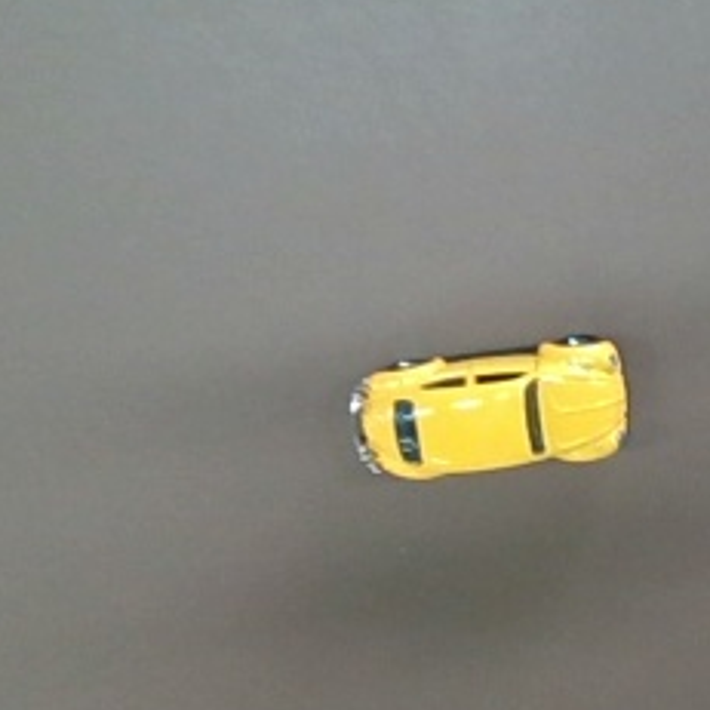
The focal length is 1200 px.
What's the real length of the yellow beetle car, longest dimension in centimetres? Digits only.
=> 10.7
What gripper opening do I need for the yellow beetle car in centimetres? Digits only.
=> 4.5
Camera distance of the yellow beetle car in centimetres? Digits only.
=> 46.4
